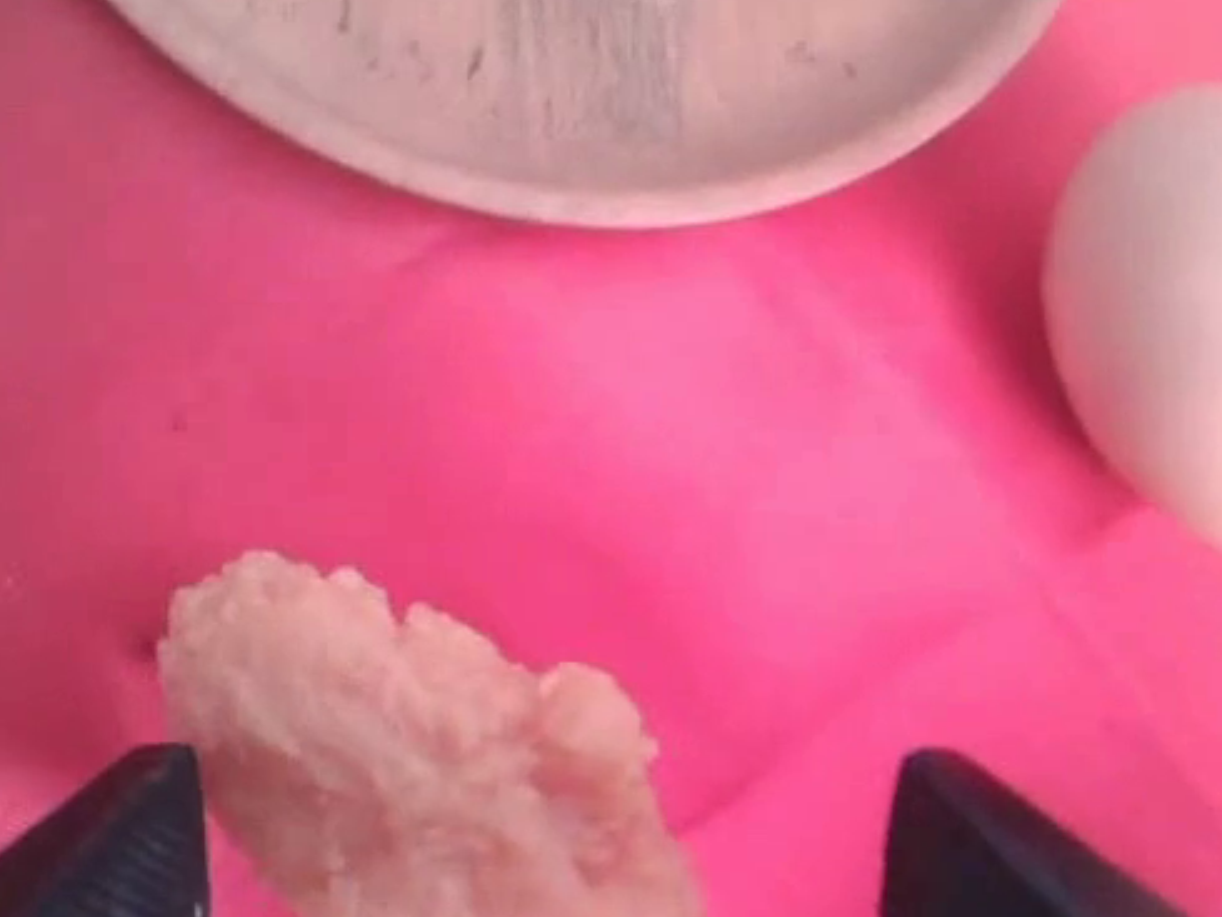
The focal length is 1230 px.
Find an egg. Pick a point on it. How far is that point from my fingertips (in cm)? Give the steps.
Where the fingertips would meet: at (558, 838), depth ≈ 12.0 cm
Egg: at (1210, 318), depth ≈ 13.4 cm
Ahead = object depth − fingertip depth = 13.4 − 12.0 = 1.4 cm
Right of the fingertips ≈ 7.0 cm
Down from the fingertips ≈ -5.2 cm
Distance = √(ahead² + right² + down²) = √(1.4² + 7.0² + (-5.2)²) = 8.8 cm
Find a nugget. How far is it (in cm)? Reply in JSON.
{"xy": [451, 845], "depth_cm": 10.9}
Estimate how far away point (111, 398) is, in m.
0.145
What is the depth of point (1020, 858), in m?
0.094
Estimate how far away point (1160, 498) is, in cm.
14.6
